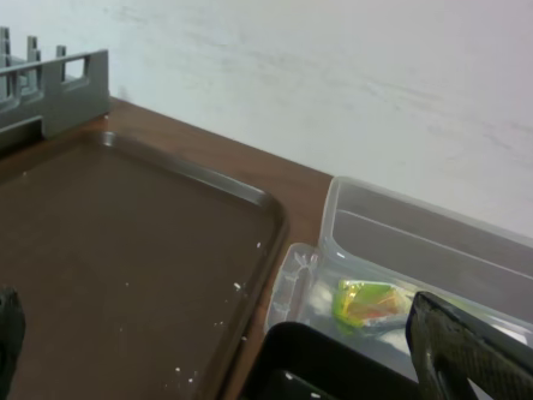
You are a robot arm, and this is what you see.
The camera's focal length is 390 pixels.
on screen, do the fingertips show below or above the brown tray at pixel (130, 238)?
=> Below.
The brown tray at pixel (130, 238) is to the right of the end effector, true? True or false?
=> False.
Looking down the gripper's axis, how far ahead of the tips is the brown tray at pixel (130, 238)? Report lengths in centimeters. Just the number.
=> 24.8
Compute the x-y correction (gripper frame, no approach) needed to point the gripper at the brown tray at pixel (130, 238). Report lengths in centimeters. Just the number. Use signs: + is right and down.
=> -7.9, 13.5
